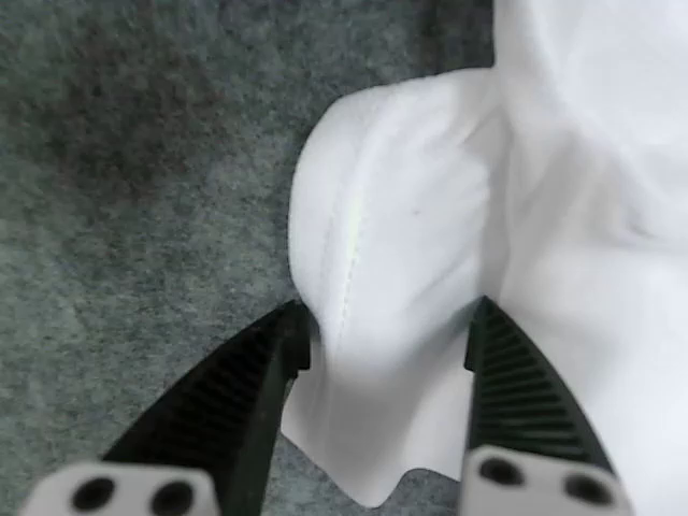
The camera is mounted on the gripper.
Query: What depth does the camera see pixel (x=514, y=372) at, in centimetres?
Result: 9.9
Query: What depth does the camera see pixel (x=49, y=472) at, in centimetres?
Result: 17.4
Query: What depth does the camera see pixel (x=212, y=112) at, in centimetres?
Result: 10.6
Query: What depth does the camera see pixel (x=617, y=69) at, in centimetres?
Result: 9.3
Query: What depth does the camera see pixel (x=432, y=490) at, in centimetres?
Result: 16.3
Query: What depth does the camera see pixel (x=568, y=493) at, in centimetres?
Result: 7.2
